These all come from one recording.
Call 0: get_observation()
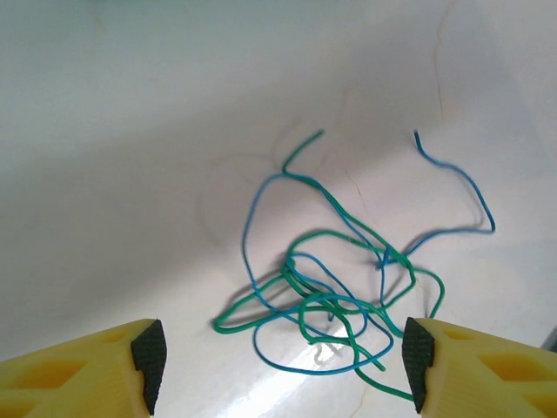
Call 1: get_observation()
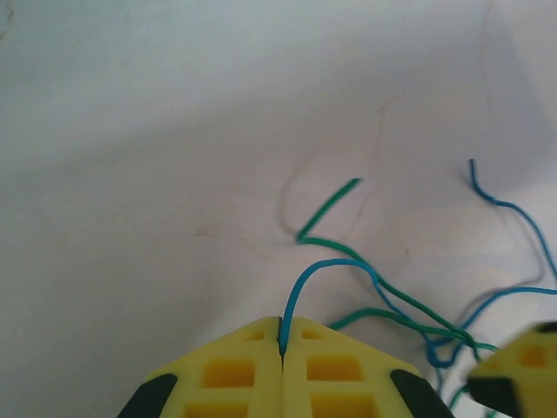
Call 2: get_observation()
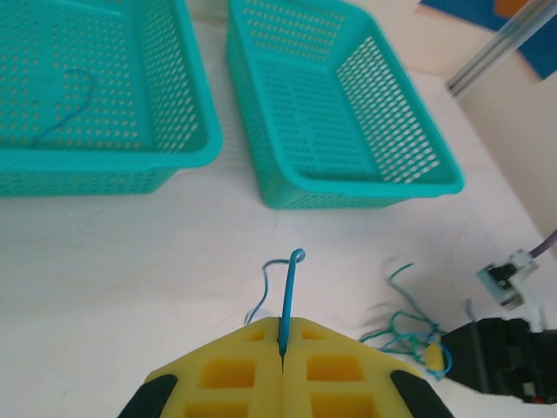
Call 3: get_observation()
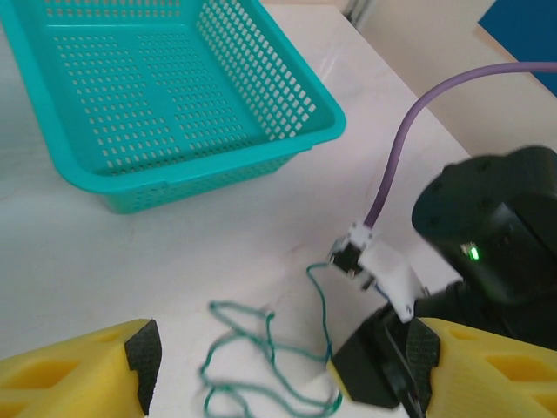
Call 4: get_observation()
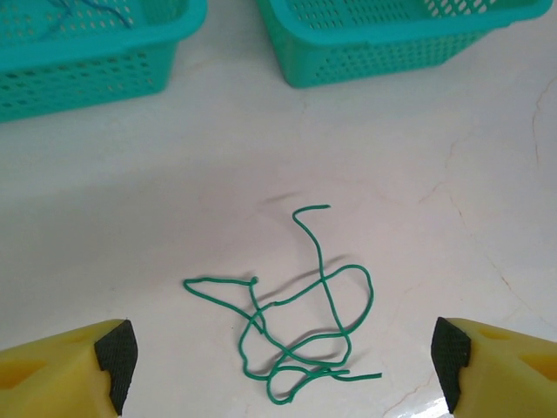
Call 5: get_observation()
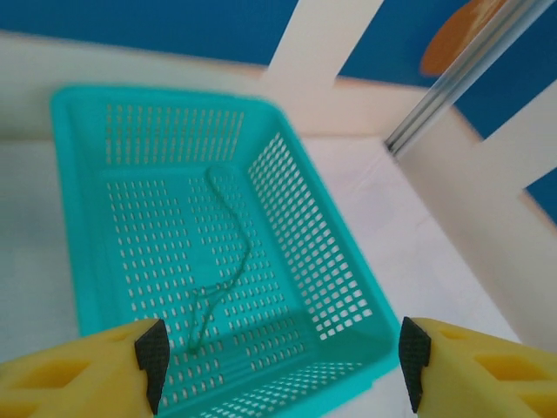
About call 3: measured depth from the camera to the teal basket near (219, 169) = 26.5cm.
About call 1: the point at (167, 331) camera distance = 11.8cm.
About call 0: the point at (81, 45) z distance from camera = 18.1cm.
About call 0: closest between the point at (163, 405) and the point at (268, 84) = The point at (163, 405).
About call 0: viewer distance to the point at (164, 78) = 19.7cm.
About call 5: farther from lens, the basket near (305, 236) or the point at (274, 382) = The basket near (305, 236).
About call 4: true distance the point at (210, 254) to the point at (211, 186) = 6.1cm.
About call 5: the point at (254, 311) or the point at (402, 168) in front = The point at (254, 311).
